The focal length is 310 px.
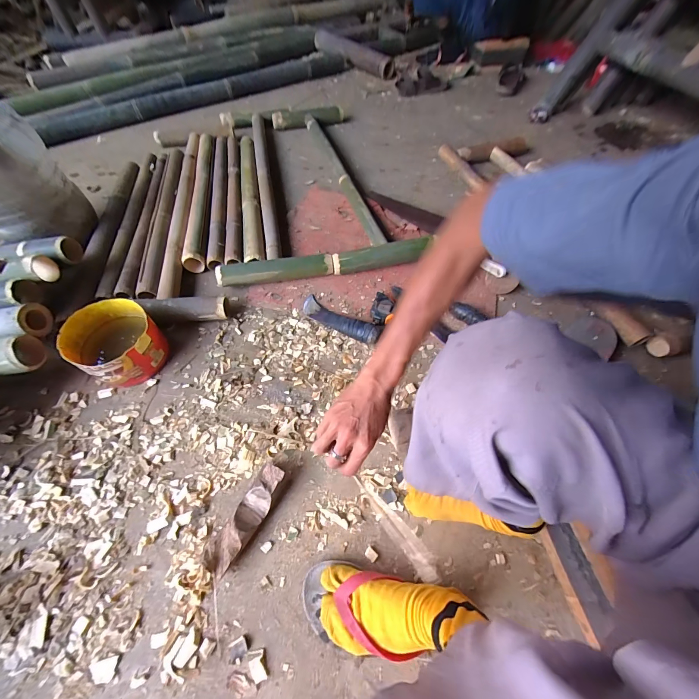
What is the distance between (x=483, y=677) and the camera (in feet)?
0.75

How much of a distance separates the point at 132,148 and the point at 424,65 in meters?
1.18

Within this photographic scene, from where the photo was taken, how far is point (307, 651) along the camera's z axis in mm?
425

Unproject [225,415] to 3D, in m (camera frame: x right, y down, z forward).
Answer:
(-0.234, 0.124, 0.595)

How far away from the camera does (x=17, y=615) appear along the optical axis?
1.396 ft

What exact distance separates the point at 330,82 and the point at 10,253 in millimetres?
1386

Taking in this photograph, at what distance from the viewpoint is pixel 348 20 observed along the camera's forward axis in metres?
1.73

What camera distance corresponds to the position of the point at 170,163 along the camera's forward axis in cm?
100.2

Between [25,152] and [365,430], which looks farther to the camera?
[25,152]

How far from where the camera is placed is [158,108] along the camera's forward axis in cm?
123.3

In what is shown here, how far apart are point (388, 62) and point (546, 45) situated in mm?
625

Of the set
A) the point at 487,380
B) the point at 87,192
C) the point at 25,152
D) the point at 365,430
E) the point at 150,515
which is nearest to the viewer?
the point at 487,380

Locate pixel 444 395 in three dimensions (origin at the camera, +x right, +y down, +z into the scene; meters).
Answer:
(0.061, 0.030, 0.202)

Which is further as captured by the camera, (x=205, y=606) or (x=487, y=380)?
(x=205, y=606)

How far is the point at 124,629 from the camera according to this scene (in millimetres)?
428

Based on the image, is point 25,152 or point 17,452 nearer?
point 17,452

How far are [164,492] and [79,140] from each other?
4.310 feet

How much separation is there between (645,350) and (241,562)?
853 millimetres

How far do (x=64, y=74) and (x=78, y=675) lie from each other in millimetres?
2089

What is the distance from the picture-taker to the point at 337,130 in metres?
1.17

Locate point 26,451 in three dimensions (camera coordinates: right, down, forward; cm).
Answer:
(-56.2, 17.7, 54.9)

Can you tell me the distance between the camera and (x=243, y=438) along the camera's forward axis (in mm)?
570

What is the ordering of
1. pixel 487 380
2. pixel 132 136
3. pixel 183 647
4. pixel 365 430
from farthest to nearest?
pixel 132 136 → pixel 183 647 → pixel 365 430 → pixel 487 380
